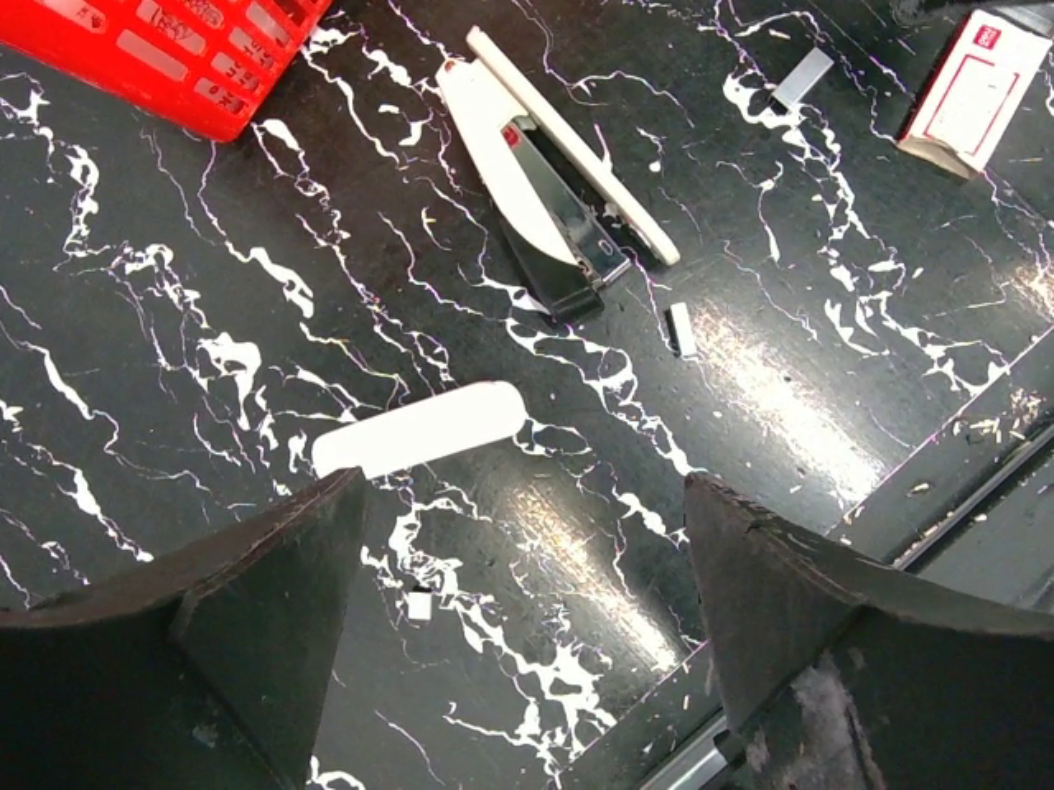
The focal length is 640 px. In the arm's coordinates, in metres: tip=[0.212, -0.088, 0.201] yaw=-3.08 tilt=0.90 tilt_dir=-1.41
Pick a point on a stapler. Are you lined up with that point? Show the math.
Stapler: pixel (565, 254)
Spot straight below the gripper: (572, 448)
Offset right in the picture ≈ -0.002 m
Offset up in the picture ≈ 0.096 m
Picture right, in the arm's axes = (cos(yaw), sin(yaw)) = (cos(-3.08), sin(-3.08)) = (-0.998, -0.062)
Picture up, in the arm's axes = (-sin(yaw), cos(yaw)) = (0.062, -0.998)
Move = offset right * picture right + offset up * picture up = -0.002 * (-0.998, -0.062) + 0.096 * (0.062, -0.998) = (0.008, -0.096) m
Target = tip + move = (0.212, -0.088) + (0.008, -0.096) = (0.220, -0.184) m
Distance to move = sqrt(0.008^2 + (-0.096)^2) = 0.096 m
Lined up (within 0.02 m)? 0.096 >= 0.02, so no
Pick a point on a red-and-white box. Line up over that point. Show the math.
Red-and-white box: pixel (972, 99)
Spot straight below the gripper: (572, 448)
Offset right in the picture ≈ 0.192 m
Offset up in the picture ≈ 0.171 m
Picture right, in the arm's axes = (cos(yaw), sin(yaw)) = (cos(-3.08), sin(-3.08)) = (-0.998, -0.062)
Picture up, in the arm's axes = (-sin(yaw), cos(yaw)) = (0.062, -0.998)
Move = offset right * picture right + offset up * picture up = 0.192 * (-0.998, -0.062) + 0.171 * (0.062, -0.998) = (-0.181, -0.183) m
Target = tip + move = (0.212, -0.088) + (-0.181, -0.183) = (0.031, -0.271) m
Distance to move = sqrt((-0.181)^2 + (-0.183)^2) = 0.257 m
Lined up before the move (within 0.02 m)? 0.257 >= 0.02, so no
